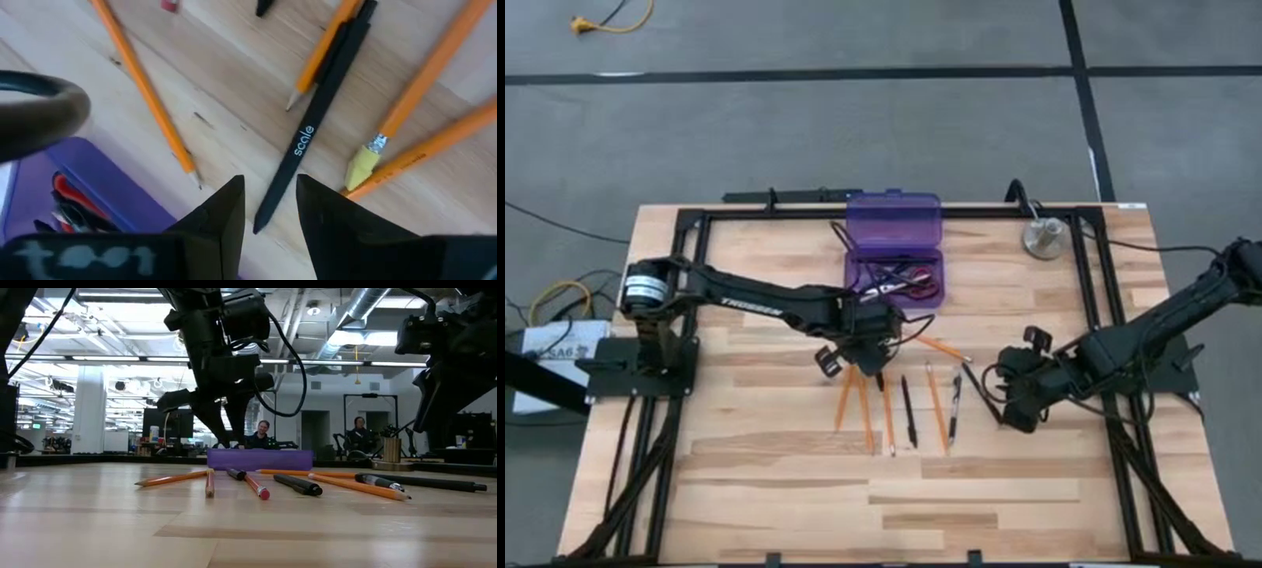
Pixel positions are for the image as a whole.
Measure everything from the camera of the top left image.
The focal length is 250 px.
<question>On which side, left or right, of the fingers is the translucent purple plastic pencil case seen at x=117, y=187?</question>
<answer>left</answer>
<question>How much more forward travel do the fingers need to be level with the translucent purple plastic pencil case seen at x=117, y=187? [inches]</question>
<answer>2.4 inches</answer>
